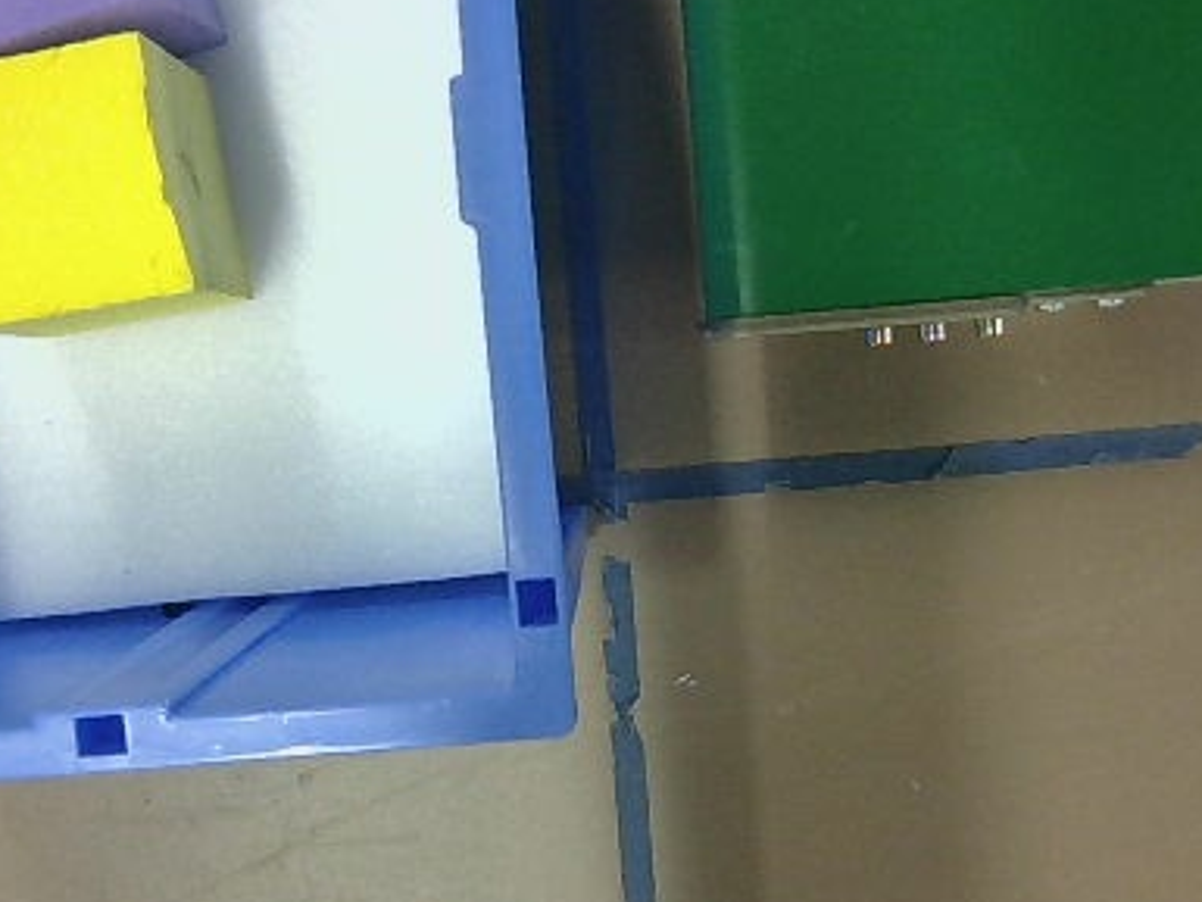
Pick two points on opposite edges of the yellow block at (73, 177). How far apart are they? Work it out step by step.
Physical span: about 6.2 cm
Endpoints: (50, 50), (99, 311)
Span in pixels = sqrt((99 - 50)^2 + (311 - 50)^2) = 266 px
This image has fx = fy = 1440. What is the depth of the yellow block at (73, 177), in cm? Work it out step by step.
Depth = focal length * physical span / span in pixels = 1440 * 6.2 / 266 = 33.6 cm
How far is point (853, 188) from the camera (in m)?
0.362
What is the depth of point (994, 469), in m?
0.439
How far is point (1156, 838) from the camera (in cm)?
45.1
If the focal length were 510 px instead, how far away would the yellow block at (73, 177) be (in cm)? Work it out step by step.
Depth = focal length * physical span / span in pixels = 510 * 6.2 / 266 = 11.9 cm
